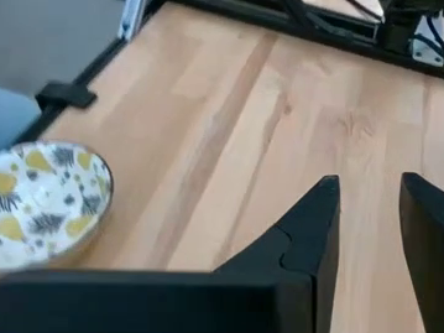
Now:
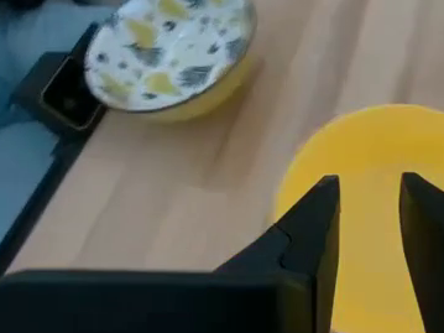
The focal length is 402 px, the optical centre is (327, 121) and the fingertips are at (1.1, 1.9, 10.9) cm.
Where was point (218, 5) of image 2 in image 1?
[83, 167]
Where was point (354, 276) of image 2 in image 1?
out of view
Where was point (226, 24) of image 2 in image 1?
[86, 182]
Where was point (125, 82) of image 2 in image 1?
out of view
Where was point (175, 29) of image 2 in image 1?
[37, 180]
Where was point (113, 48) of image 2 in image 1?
out of view
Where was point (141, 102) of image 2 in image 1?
out of view
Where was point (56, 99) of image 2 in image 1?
out of view
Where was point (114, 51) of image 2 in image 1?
out of view
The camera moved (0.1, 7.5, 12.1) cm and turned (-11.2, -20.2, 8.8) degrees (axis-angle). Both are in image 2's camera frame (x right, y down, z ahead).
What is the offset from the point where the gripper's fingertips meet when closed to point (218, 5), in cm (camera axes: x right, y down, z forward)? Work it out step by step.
Match in image 1: (83, 167)
Lens distortion: small
Corrected for the turn = (83, 167) rotated by (11.2, 20.2, -8.8) degrees = (252, 109)
Shift in y = 109 - 5 = 104 px
Pixels from centre = 109 - 121 = -12 px
Depth = (focal length * move down - pixels from centre * move ahead) / shift = (402 * 7.5 - (-12) * 12.1) / 104 = (3015 - (-145.2)) / 104 = 3160.2 / 104 = 30.4 cm
Right of the camera = (x - centre x) * depth / focal length = (218 - 327) * 30.4 / 402 = -8.2 cm
Down from the camera = (y - centre y) * depth / focal length = (5 - 121) * 30.4 / 402 = -8.8 cm
Offset = (right, down, depth) - fingertips = (-8.2, -8.8, 30.4) - (1.1, 1.9, 10.9) = (-9.3, -10.7, 19.5) cm
Would closing now pinch that exact spot? no
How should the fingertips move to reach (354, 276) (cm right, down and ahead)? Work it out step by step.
Match in image 1: out of view, so can't triangulate
Depth ≈ 21.4 cm
Right of the camera = (x - centre x) * depth / focal length = (354 - 327) * 21.4 / 402 = 1.4 cm
Down from the camera = (y - centre y) * depth / focal length = (276 - 121) * 21.4 / 402 = 8.3 cm
Offset = (right, down, depth) - fingertips = (1.4, 8.3, 21.4) - (1.1, 1.9, 10.9) = (0.3, 6.4, 10.5) cm
Would closing now pinch that exact spot? no
